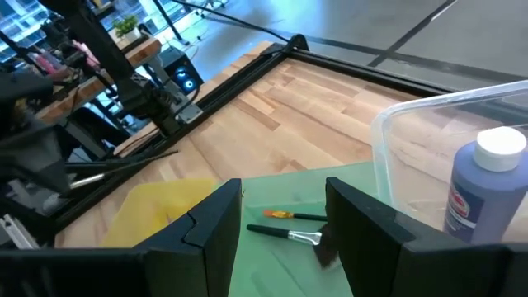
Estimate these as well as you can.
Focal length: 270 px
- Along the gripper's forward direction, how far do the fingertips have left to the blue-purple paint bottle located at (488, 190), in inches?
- Close to 3.1 in.
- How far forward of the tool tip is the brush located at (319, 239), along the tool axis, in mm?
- 197 mm.
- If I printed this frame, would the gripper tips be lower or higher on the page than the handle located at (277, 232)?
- In the frame, the gripper tips appear higher than the handle located at (277, 232).
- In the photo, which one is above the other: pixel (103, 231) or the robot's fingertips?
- In the photo, the robot's fingertips are above pixel (103, 231).
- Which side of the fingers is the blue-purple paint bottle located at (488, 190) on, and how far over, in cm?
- That's 15.8 cm to the right.
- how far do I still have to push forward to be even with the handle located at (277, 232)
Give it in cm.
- Approximately 22.7 cm.
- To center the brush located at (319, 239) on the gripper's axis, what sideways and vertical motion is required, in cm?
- The gripper should go 6.4 cm to the right and 18.7 cm down.
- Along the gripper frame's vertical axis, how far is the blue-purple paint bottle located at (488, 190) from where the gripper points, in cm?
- It's 4.5 cm down in the gripper's frame.
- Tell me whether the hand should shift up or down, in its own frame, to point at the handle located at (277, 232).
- The gripper should go down.
